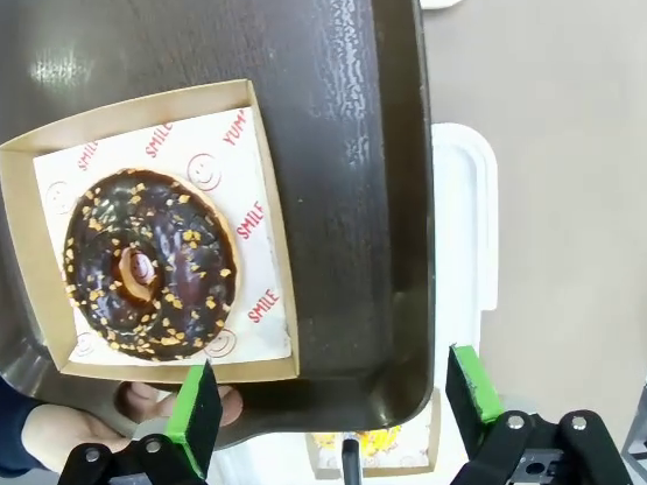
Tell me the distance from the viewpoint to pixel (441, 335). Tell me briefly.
Maybe 424 mm.
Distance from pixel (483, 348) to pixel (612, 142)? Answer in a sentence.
The distance is about 261 mm.
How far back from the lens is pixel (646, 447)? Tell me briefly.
Approximately 1404 mm.
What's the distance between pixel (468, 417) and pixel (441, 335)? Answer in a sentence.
It comes to 325 mm.
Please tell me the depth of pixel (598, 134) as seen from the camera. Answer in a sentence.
It's 358 mm away.
